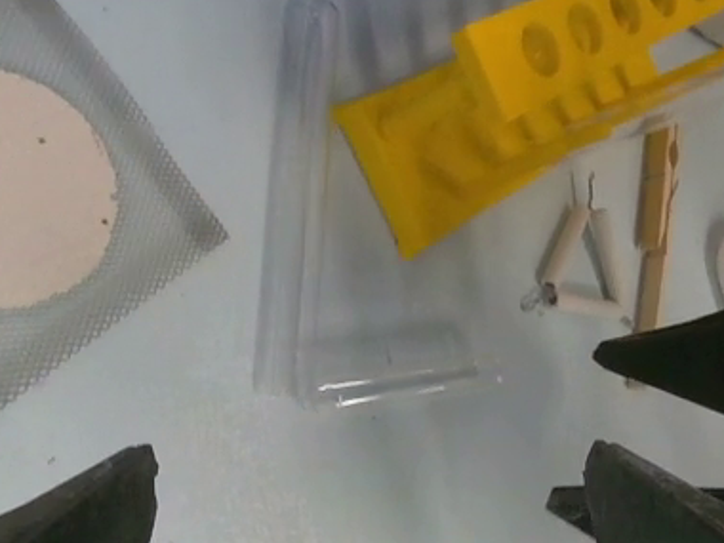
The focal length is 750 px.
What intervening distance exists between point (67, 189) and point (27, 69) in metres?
0.047

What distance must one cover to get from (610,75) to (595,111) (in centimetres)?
3.2

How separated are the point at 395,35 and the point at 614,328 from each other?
21.0 centimetres

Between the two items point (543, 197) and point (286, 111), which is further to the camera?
point (543, 197)

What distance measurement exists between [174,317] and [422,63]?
0.190 metres

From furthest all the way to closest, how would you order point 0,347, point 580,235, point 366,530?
1. point 580,235
2. point 366,530
3. point 0,347

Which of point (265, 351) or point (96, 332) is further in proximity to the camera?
point (265, 351)

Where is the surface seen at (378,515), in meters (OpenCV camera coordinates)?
(0.007, 0.112, 0.332)

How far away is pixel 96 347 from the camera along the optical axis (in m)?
0.281

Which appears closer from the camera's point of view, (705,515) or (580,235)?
(705,515)

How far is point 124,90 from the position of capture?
1.003 ft

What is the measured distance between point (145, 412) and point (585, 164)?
299 millimetres

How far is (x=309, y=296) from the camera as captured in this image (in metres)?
0.334

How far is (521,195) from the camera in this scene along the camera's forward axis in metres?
0.418

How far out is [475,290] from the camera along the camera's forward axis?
0.387 m

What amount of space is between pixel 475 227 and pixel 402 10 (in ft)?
0.383

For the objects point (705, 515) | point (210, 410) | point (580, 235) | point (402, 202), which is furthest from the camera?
point (580, 235)

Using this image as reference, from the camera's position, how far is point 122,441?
0.916 feet

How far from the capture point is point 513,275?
0.404 metres

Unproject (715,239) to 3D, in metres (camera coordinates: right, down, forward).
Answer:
(0.245, -0.022, 0.514)

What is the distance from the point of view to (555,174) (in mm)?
435

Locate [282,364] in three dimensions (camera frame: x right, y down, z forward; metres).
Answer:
(-0.034, 0.041, 0.320)

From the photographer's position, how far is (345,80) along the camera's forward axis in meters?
0.367
